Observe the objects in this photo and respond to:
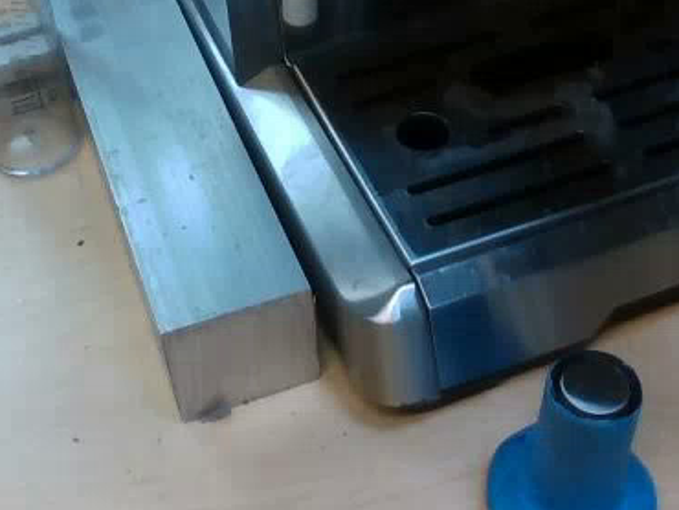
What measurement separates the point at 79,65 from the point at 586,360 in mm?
232

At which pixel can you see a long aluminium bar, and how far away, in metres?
(160,166), 0.393 metres

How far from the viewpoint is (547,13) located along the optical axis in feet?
1.417

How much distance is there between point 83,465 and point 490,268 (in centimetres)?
15.1

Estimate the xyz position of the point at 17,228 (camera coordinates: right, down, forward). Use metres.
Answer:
(-0.131, -0.011, 0.445)

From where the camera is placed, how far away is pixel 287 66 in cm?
41.9

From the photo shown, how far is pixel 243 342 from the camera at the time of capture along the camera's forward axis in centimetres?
36.2

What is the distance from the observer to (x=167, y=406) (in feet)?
1.270

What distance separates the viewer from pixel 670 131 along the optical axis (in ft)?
1.271

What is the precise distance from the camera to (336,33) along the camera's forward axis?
42.0cm

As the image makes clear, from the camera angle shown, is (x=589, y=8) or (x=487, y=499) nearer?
(x=487, y=499)

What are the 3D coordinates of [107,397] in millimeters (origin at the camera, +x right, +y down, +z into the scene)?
(-82, 50, 391)

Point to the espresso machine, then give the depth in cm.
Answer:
(555, 54), 41.7 cm

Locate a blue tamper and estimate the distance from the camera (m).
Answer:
(573, 472), 0.318 m

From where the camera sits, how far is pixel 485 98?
40.1cm

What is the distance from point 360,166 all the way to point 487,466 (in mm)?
109

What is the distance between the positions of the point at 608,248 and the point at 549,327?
32 mm

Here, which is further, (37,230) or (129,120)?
(37,230)

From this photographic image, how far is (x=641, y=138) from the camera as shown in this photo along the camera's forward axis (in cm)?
38.5
